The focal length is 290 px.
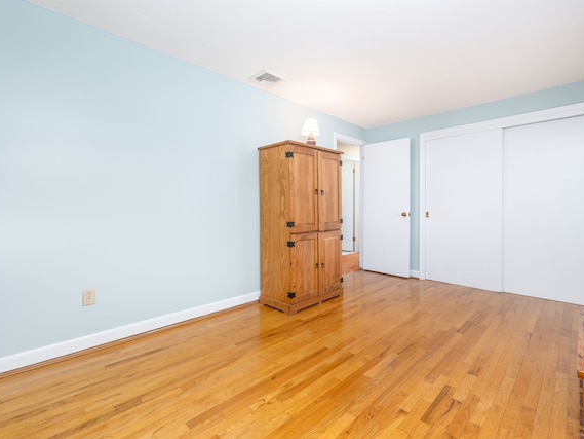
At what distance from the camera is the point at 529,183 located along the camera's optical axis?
326 centimetres

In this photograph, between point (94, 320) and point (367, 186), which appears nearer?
point (94, 320)

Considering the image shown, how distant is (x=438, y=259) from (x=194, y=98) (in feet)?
12.0

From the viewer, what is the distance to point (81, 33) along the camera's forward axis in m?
2.13

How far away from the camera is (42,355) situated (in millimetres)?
2005

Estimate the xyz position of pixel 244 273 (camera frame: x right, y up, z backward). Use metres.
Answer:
(-0.50, -0.59, -3.11)

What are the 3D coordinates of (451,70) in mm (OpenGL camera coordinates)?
(1531, 1427, -2709)

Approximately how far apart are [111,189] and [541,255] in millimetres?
4419

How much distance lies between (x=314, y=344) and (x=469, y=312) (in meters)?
1.73

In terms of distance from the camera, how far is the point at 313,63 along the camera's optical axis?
2.61 meters

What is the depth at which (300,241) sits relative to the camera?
2.96 m

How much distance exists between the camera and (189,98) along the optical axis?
267 cm

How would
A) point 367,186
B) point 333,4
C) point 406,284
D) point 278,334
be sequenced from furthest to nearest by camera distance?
point 367,186
point 406,284
point 278,334
point 333,4

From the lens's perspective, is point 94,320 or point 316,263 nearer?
point 94,320

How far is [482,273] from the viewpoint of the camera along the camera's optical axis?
3595 millimetres

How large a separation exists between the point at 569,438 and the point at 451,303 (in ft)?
6.15

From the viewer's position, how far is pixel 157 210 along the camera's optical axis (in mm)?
2493

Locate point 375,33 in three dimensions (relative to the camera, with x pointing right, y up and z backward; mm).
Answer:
(635, 1411, -2163)

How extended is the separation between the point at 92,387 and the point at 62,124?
1.73 meters

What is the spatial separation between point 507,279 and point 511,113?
1999mm

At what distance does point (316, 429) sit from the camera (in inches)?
53.6

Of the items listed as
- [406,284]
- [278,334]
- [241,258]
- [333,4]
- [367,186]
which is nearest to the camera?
[333,4]

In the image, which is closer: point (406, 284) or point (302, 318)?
point (302, 318)
